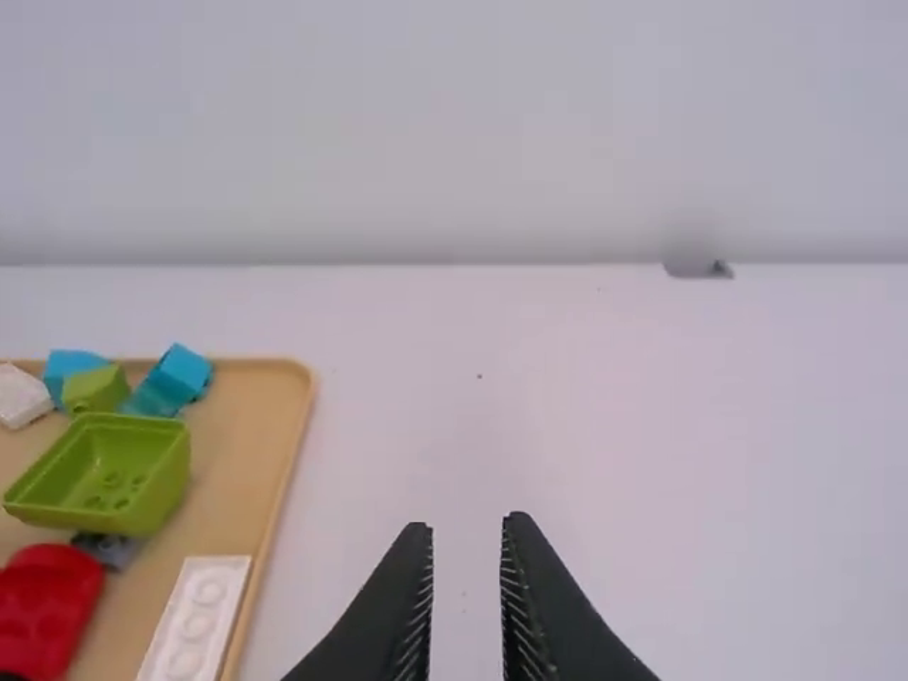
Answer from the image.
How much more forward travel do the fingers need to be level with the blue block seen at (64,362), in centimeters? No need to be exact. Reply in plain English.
The approach depth from the fingertips to the blue block seen at (64,362) is about 25 cm.

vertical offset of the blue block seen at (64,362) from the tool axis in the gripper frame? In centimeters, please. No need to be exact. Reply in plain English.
In the end effector's frame, the vertical correction needed to align with the blue block seen at (64,362) is 10 cm down.

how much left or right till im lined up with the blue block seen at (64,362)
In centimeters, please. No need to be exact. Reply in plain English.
Seen from the wrist camera, the blue block seen at (64,362) is offset from the fingertips by 27 cm to the left.

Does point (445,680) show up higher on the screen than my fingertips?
No.

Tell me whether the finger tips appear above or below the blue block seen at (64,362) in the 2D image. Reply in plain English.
The finger tips appear below the blue block seen at (64,362) in the 2D image.

